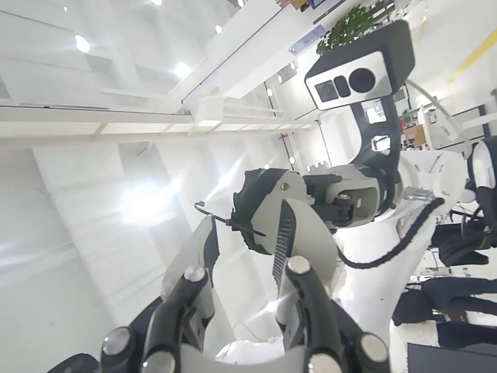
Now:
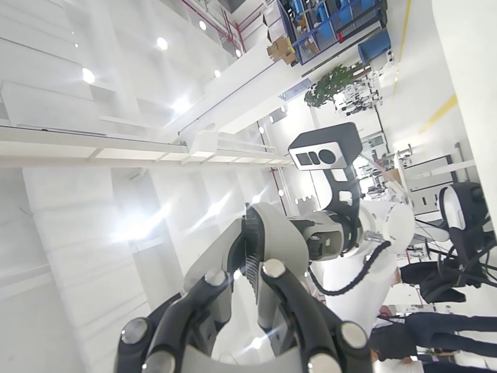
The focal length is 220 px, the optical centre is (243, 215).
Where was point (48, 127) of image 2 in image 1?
[49, 104]
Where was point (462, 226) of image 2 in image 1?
[491, 185]
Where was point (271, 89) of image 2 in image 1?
[279, 42]
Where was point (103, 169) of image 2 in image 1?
[110, 145]
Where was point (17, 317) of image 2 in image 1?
[51, 289]
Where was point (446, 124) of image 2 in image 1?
[482, 68]
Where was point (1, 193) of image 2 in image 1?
[16, 175]
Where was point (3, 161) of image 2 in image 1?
[12, 143]
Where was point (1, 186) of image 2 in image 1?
[15, 168]
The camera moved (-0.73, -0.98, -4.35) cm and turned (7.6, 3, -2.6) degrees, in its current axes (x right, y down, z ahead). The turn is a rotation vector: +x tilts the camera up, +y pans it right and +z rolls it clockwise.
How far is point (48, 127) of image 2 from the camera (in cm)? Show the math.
Same point in image 1: (49, 104)
Lens distortion: small
Corrected for the turn = (49, 104) rotated by (-7.6, -3, 2.6) degrees = (45, 126)
Disparity in x = 45 - 48 = -3 px, too small to triangulate
Depth by eye ≈ 345.5 cm
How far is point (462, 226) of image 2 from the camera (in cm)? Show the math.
Same point in image 1: (491, 185)
Lens distortion: small
Corrected for the turn = (491, 185) rotated by (-7.6, -3, 2.6) degrees = (465, 226)
Disparity in x = 465 - 462 = 3 px, too small to triangulate
Depth by eye ≈ 192.8 cm
